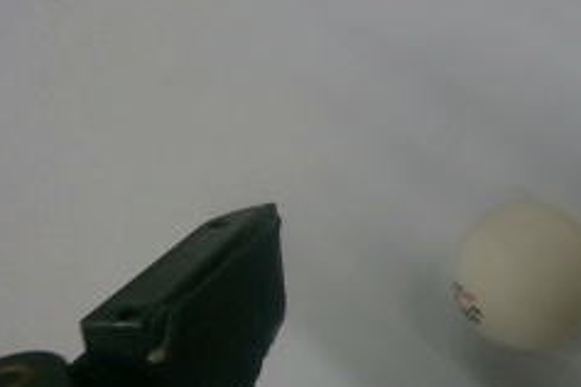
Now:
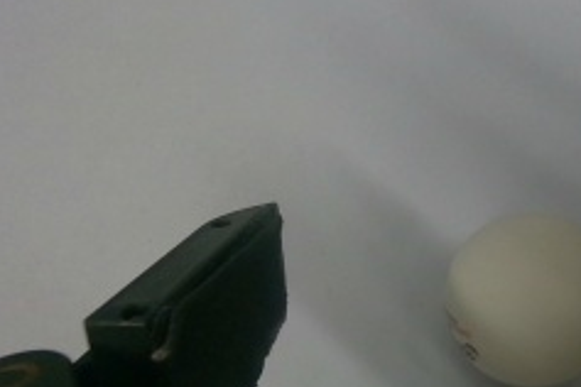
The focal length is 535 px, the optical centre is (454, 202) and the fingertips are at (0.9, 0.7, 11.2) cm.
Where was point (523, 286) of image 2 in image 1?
[519, 258]
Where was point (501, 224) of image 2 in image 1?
[498, 212]
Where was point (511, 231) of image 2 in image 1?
[507, 217]
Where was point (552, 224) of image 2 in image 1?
[545, 210]
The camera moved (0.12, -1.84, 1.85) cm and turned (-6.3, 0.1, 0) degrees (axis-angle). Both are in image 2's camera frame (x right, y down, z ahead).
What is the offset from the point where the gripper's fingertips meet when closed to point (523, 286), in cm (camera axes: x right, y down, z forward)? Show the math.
Same point in image 1: (519, 258)
Lens distortion: small
Without the rotation = (519, 258) rotated by (6.3, -0.1, 0) degrees = (518, 199)
Disparity in y = 199 - 286 = -87 px
Pixels from centre = 199 - 202 = -3 px
Depth = (focal length * move down - pixels from centre * move ahead) / disparity = (535 * (-1.84) - (-3) * 1.85) / (-87) = (-984.4 - (-5.55)) / (-87) = -978.85 / (-87) = 11.3 cm
Right of the camera = (x - centre x) * depth / focal length = (523 - 454) * 11.3 / 535 = 1.5 cm
Down from the camera = (y - centre y) * depth / focal length = (286 - 202) * 11.3 / 535 = 1.8 cm
Offset = (right, down, depth) - fingertips = (1.5, 1.8, 11.3) - (0.9, 0.7, 11.2) = (0.6, 1.1, 0.1) cm
Between the fingers? maybe
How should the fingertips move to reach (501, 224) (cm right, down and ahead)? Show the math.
Same point in image 1: (498, 212)
Lens distortion: small
Without the rotation = (498, 212) rotated by (6.3, -0.1, 0) degrees = (497, 153)
Disparity in y = 153 - 224 = -71 px
Pixels from centre = 153 - 202 = -49 px
Depth = (focal length * move down - pixels from centre * move ahead) / disparity = (535 * (-1.84) - (-49) * 1.85) / (-71) = (-984.4 - (-90.65)) / (-71) = -893.75 / (-71) = 12.6 cm
Right of the camera = (x - centre x) * depth / focal length = (501 - 454) * 12.6 / 535 = 1.1 cm
Down from the camera = (y - centre y) * depth / focal length = (224 - 202) * 12.6 / 535 = 0.5 cm
Offset = (right, down, depth) - fingertips = (1.1, 0.5, 12.6) - (0.9, 0.7, 11.2) = (0.2, -0.2, 1.4) cm
Between the fingers? maybe
